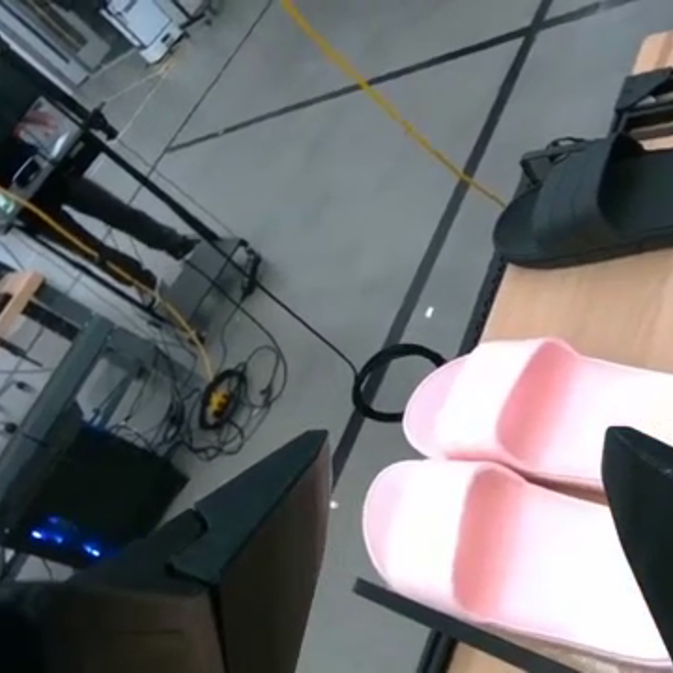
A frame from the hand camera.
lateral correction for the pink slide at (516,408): Right
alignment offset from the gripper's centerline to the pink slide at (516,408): Right: 6.2 centimetres, down: 12.4 centimetres
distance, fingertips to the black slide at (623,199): 44.0 centimetres
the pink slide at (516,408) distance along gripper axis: 26.9 centimetres
